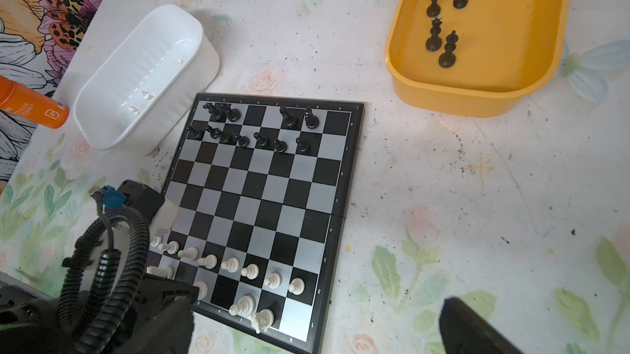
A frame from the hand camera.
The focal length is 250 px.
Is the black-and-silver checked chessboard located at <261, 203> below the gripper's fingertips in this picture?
No
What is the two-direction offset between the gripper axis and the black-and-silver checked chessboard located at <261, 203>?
Left by 6.9 cm, then down by 10.3 cm
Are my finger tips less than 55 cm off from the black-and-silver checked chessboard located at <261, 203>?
Yes
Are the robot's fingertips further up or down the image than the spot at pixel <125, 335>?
Up
